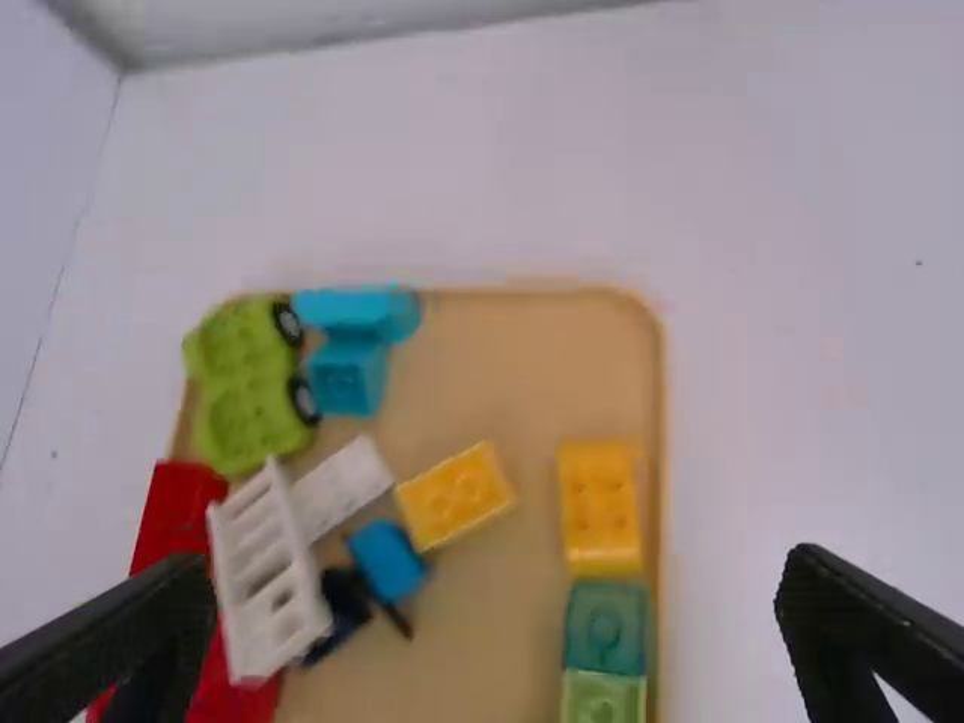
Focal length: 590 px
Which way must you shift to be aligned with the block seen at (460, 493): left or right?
Left, that's it.
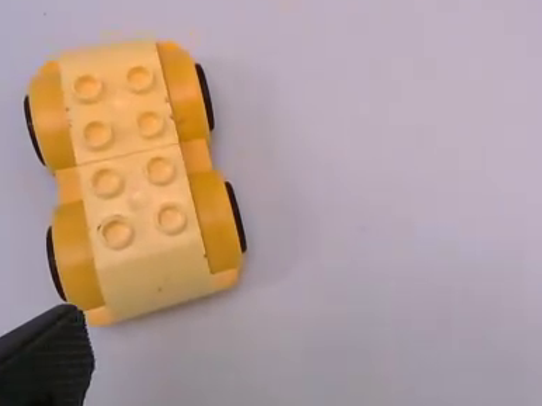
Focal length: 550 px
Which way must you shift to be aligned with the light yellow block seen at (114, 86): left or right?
Left, that's it.
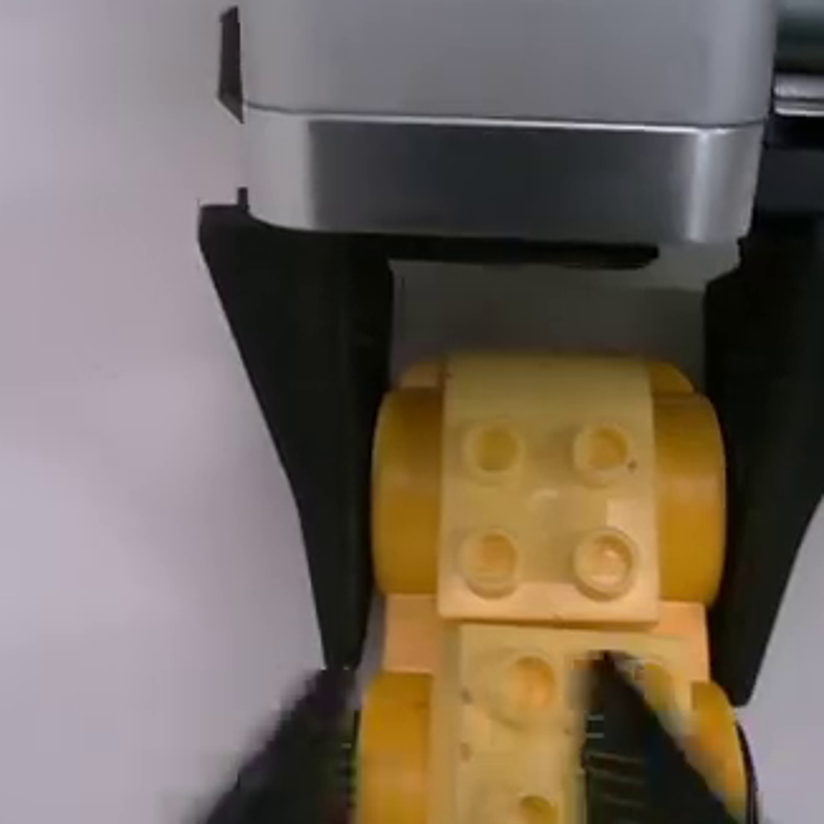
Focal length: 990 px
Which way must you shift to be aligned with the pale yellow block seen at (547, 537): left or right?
Right, that's it.
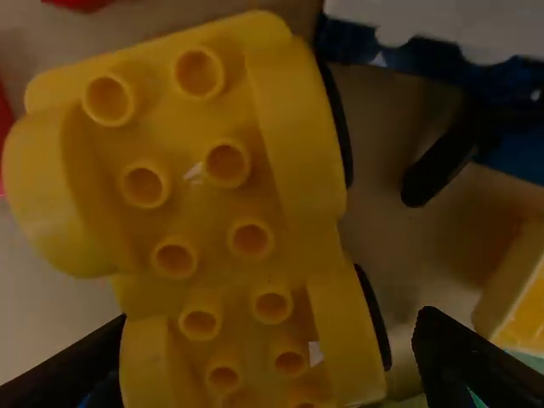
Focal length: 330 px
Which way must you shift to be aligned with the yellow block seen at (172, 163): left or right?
Left, that's it.
